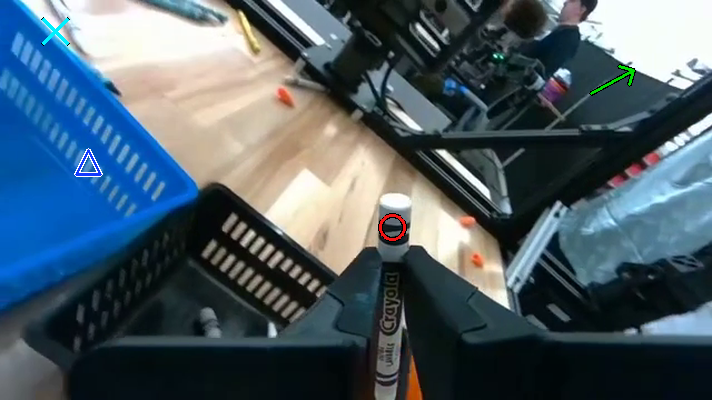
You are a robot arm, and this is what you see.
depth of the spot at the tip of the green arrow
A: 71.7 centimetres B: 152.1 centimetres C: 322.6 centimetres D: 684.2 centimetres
C

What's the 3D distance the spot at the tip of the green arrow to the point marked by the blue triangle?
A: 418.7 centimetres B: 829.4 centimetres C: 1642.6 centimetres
A

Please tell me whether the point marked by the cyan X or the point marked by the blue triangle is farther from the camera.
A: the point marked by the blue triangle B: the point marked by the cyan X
B

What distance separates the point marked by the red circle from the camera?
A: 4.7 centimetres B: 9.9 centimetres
B

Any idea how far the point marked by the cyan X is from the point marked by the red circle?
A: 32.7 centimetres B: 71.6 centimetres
A

